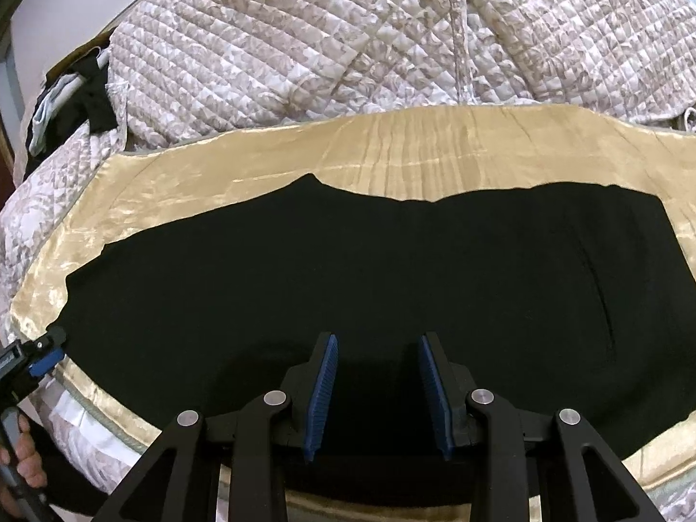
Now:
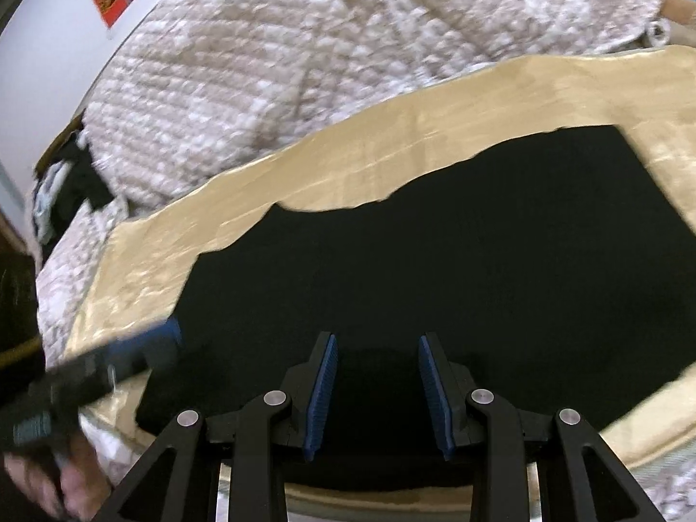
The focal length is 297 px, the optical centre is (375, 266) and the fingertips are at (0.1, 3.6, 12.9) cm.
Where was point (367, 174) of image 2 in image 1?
[411, 171]
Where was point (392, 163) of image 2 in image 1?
[439, 168]
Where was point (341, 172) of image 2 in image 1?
[381, 161]
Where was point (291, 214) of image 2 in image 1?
[327, 188]
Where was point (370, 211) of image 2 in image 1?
[415, 209]
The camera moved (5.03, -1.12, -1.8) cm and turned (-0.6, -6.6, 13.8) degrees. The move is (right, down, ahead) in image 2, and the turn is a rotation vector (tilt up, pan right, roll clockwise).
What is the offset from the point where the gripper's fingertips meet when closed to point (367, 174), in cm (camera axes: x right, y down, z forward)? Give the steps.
Match in image 1: (411, 171)
Lens distortion: small
Corrected for the turn = (411, 171) rotated by (0.6, 6.6, -13.8) degrees = (421, 156)
Shift in x = 421 − 367 = 54 px
Pixels from centre = 421 − 375 = 46 px
Depth = (focal length × move right − pixels from centre × move ahead) / shift = (297 × 5.03 − 46 × (-1.8)) / 54 = (1493.91 − (-82.8)) / 54 = 1576.71 / 54 = 29.2 cm
Right of the camera ≈ -0.9 cm
Down from the camera ≈ -9.4 cm
Offset = (right, down, depth) − fingertips = (-0.9, -9.4, 29.2) − (0.1, 3.6, 12.9) = (-1.0, -13.0, 16.3) cm
Between the fingers? no
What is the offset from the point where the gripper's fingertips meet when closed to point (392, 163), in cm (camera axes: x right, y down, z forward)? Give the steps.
Match in image 1: (439, 168)
Lens distortion: small
Corrected for the turn = (439, 168) rotated by (0.6, 6.6, -13.8) degrees = (449, 145)
Shift in x = 449 − 392 = 57 px
Pixels from centre = 449 − 375 = 74 px
Depth = (focal length × move right − pixels from centre × move ahead) / shift = (297 × 5.03 − 74 × (-1.8)) / 57 = (1493.91 − (-133.2)) / 57 = 1627.11 / 57 = 28.5 cm
Right of the camera ≈ 1.7 cm
Down from the camera ≈ -10.3 cm
Offset = (right, down, depth) − fingertips = (1.7, -10.3, 28.5) − (0.1, 3.6, 12.9) = (1.6, -13.9, 15.6) cm
Between the fingers? no
